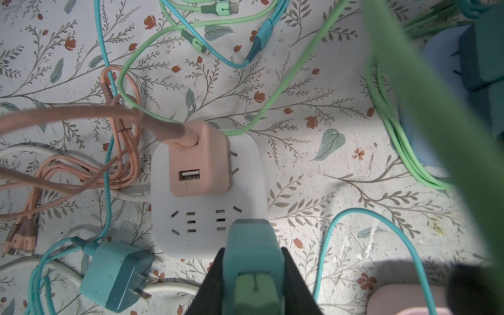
> Putting the teal plastic plug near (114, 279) into the spot the white socket block near (191, 221) currently occupies means moving it which way in the image, left or right?
Right.
> To swap the white socket block near (191, 221) and the teal plastic plug, which way should someone at the camera slide the teal plastic plug, left or right?
Right.
